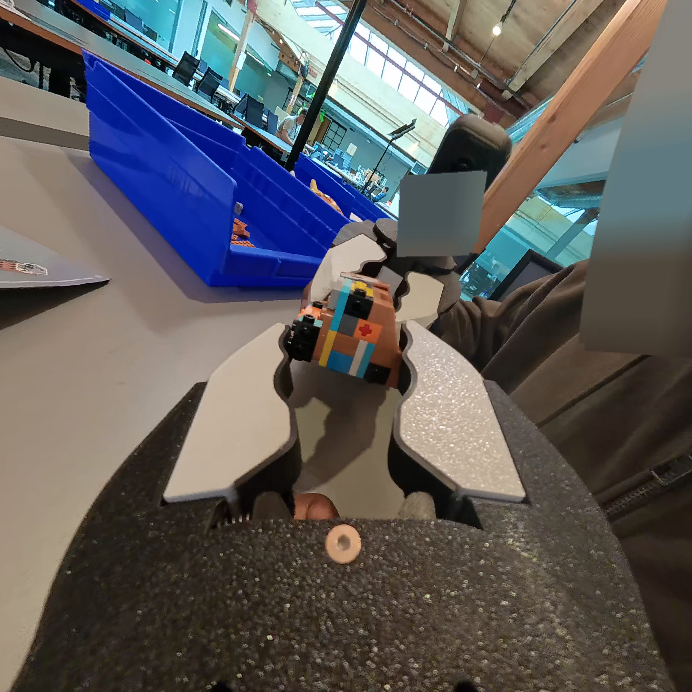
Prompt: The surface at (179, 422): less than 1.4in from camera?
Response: no

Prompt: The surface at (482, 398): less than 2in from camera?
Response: no

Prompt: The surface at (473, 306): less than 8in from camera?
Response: no

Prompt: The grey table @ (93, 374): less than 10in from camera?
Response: yes

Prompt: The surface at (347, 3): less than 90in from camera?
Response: no

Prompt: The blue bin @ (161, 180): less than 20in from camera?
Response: yes

